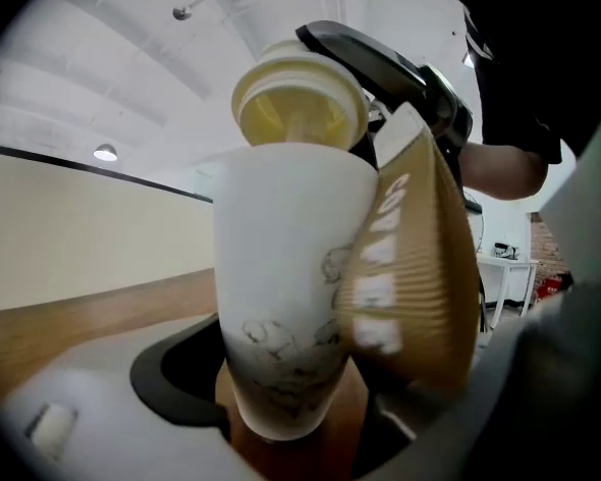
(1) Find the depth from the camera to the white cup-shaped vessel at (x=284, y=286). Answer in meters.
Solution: 0.06 m
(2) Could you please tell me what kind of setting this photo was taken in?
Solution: An indoor room with a white ceiling
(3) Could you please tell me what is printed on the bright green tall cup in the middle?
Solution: The tall cup is actually white rather than green, and it has dark line drawings on it.
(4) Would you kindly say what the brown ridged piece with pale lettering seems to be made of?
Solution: It seems to be made of corrugated cardboard.
